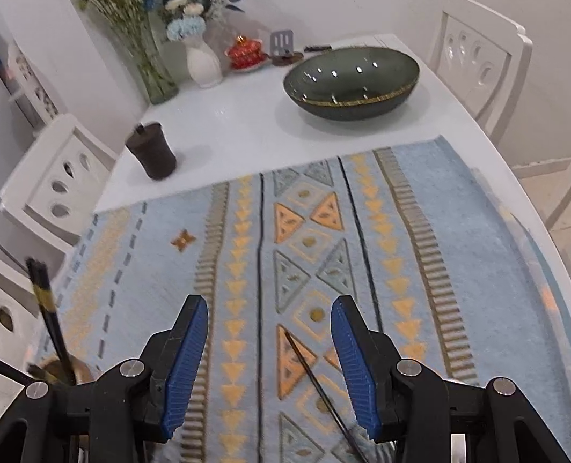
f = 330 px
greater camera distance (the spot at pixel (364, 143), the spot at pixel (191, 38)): spot at pixel (191, 38)
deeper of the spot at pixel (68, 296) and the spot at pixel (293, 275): spot at pixel (68, 296)
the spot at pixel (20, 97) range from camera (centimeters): 87.1
